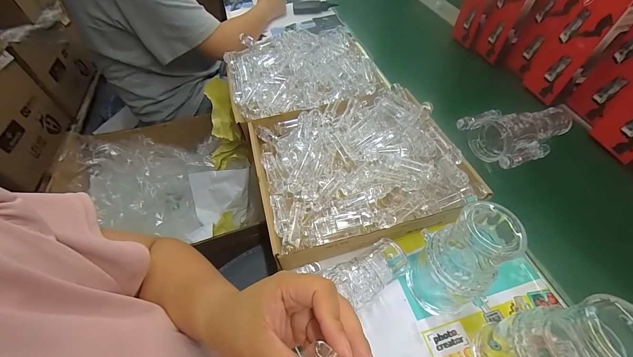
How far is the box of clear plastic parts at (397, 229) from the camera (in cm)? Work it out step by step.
Edges: (271, 249), (488, 186)
True span ≈ 37.1 cm
Span in the image = sqrt((488 - 271)^2 + (249 - 186)^2) = 226 px
Focal length ≈ 280 px
Depth = focal length * true span / span in the image = 280 * 37.1 / 226 = 46.0 cm
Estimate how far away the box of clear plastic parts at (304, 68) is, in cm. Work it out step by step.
Edges: (230, 95), (373, 62)
True span ≈ 32.3 cm
Span in the image = sqrt((373 - 230)^2 + (95 - 62)^2) = 147 px
Depth = focal length * true span / span in the image = 280 * 32.3 / 147 = 61.5 cm
